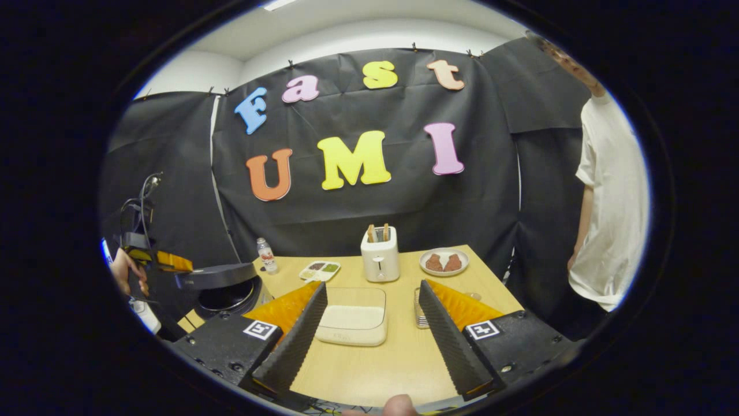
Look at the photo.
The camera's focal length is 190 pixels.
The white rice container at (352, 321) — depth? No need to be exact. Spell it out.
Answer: four hundred twenty millimetres
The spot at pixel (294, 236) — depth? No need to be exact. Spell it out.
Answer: nine hundred sixty-nine millimetres
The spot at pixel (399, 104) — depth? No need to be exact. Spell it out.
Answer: eight hundred forty-nine millimetres
